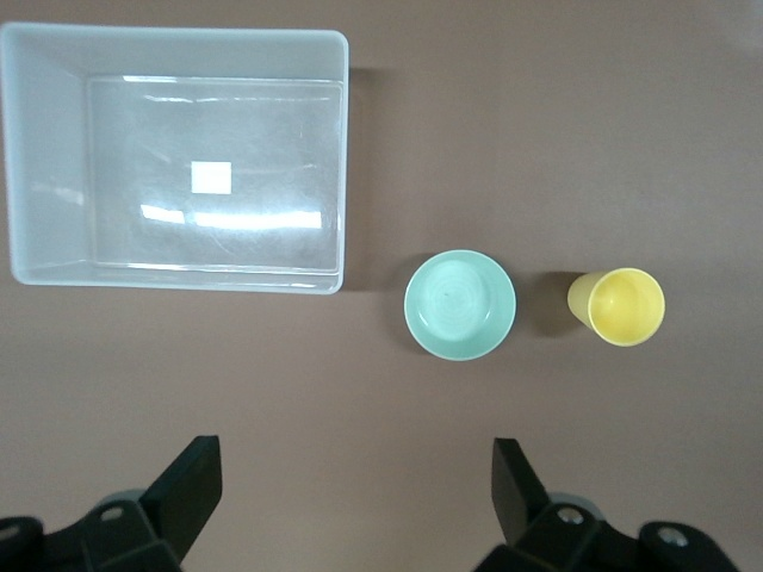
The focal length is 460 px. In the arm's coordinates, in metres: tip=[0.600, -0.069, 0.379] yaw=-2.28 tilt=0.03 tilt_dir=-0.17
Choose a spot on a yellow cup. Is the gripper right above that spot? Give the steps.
Yellow cup: at (618, 303)
Where the gripper would land: (381, 323)
Gap right in the image: about 0.265 m
Gap up in the image: about 0.019 m
Image right, in the arm's axes = (cos(yaw), sin(yaw)) = (cos(-2.28), sin(-2.28)) = (-0.651, -0.759)
Image up, in the arm's axes = (-sin(yaw), cos(yaw)) = (0.759, -0.651)
Move = gap right * image right + gap up * image up = 0.265 * (-0.651, -0.759) + 0.019 * (0.759, -0.651) = (-0.158, -0.214) m
New position = tip + move = (0.600, -0.069) + (-0.158, -0.214) = (0.442, -0.283) m
Distance to move = sqrt((-0.158)^2 + (-0.214)^2) = 0.266 m
Lined up (within 0.02 m)? 0.266 >= 0.02, so no
